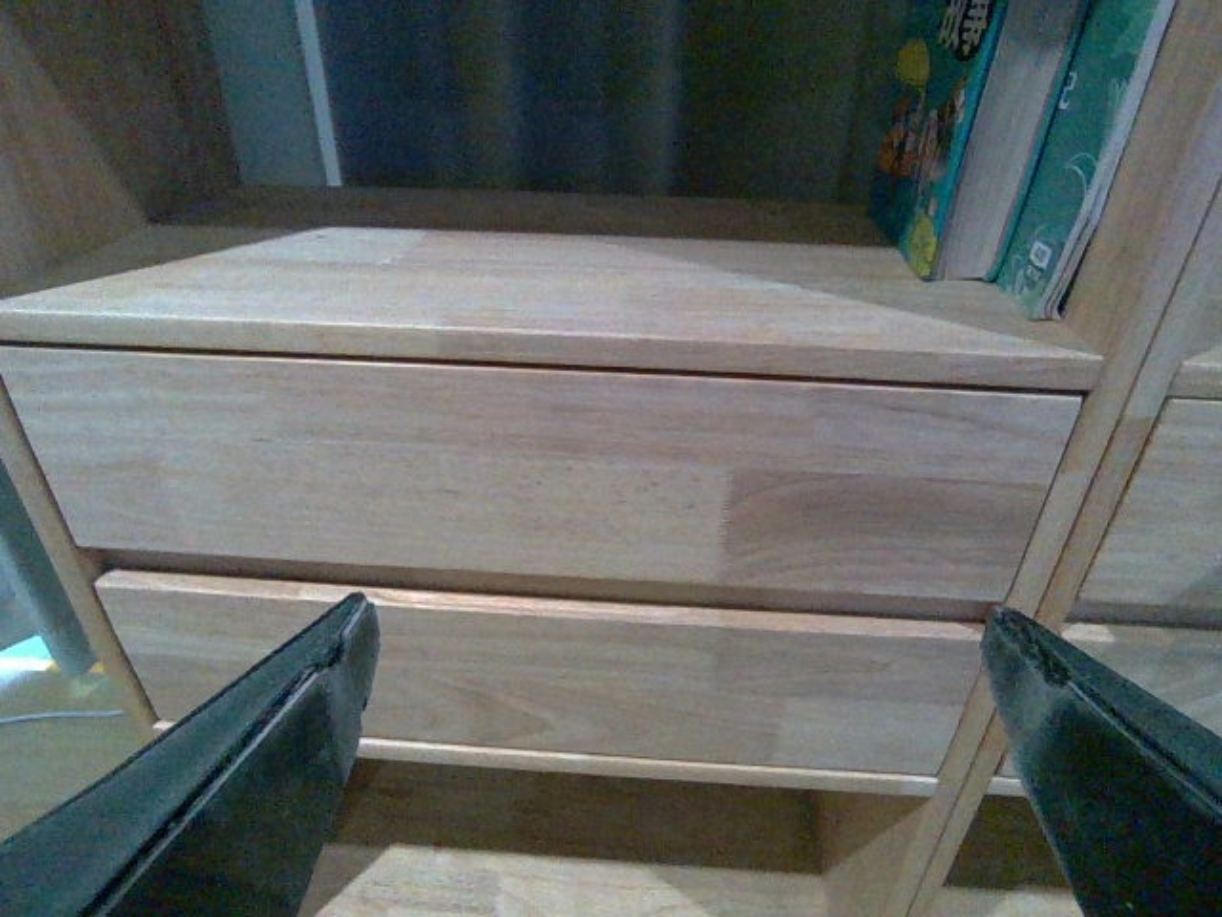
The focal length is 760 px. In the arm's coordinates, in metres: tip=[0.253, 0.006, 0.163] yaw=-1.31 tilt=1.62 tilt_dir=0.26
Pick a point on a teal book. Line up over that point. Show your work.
Teal book: at (936, 134)
Spot straight below the gripper: below the image
Gap right in the image ≈ 0.182 m
Gap up in the image ≈ 0.403 m
Image right, in the arm's axes = (cos(yaw), sin(yaw)) = (cos(-1.31), sin(-1.31)) = (0.258, -0.966)
Image up, in the arm's axes = (-sin(yaw), cos(yaw)) = (0.966, 0.258)
Move = gap right × image right + gap up × image up = 0.182 × (0.258, -0.966) + 0.403 × (0.966, 0.258) = (0.436, -0.072) m
Target = tip + move = (0.253, 0.006) + (0.436, -0.072) = (0.689, -0.066) m
Length of the move = √(0.436² + (-0.072)²) = 0.442 m
Lined up to begin with (within 0.02 m)? 0.442 ≥ 0.02, so no
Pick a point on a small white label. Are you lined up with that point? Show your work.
Small white label: at (1045, 255)
Spot straight below the gripper: below the image
Gap right in the image ≈ 0.217 m
Gap up in the image ≈ 0.318 m
Image right, in the arm's axes = (cos(yaw), sin(yaw)) = (cos(-1.31), sin(-1.31)) = (0.258, -0.966)
Image up, in the arm's axes = (-sin(yaw), cos(yaw)) = (0.966, 0.258)
Move = gap right × image right + gap up × image up = 0.217 × (0.258, -0.966) + 0.318 × (0.966, 0.258) = (0.363, -0.128) m
Target = tip + move = (0.253, 0.006) + (0.363, -0.128) = (0.616, -0.122) m
Length of the move = √(0.363² + (-0.128)²) = 0.385 m
Lined up (within 0.02 m)? 0.385 ≥ 0.02, so no
